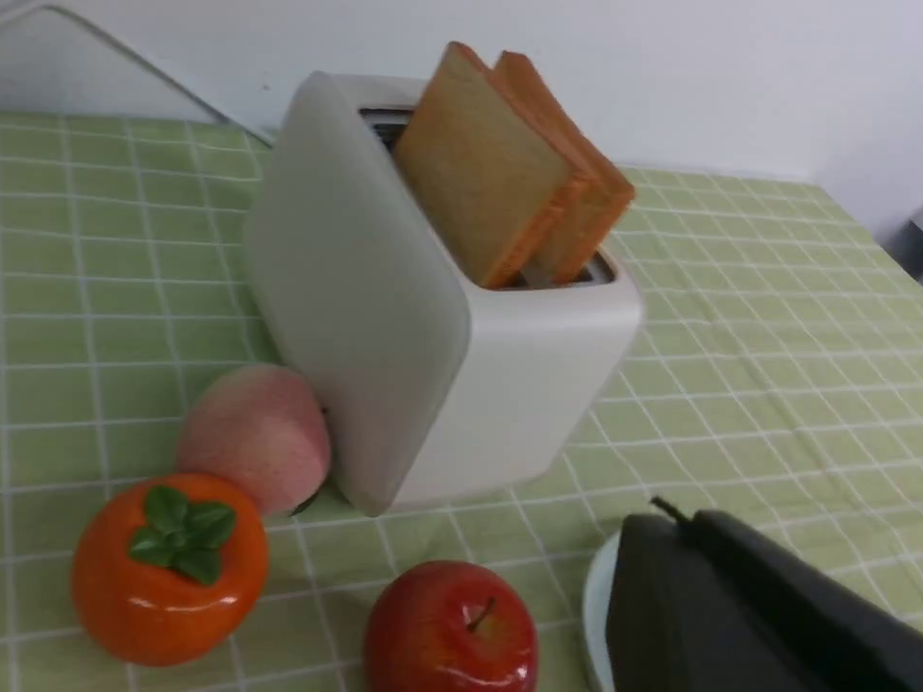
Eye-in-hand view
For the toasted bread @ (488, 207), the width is 6.9 cm.
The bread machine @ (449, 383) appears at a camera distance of 38.3 cm.
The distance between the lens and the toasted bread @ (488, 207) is 40.2 cm.
